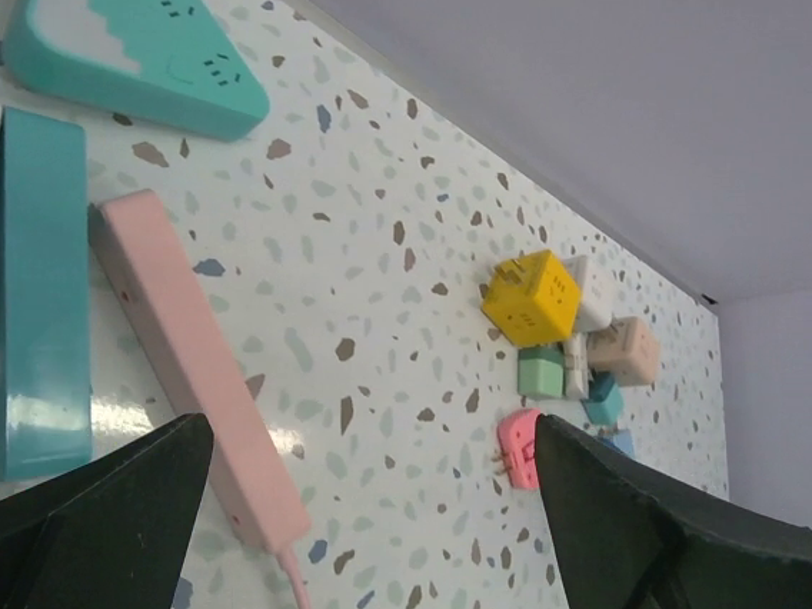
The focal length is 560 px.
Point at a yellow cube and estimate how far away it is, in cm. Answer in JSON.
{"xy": [532, 298], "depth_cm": 46.5}
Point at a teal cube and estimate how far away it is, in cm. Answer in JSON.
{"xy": [539, 362], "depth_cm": 51.5}
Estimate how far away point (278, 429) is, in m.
0.35
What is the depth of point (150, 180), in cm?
31.9
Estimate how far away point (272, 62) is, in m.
0.39
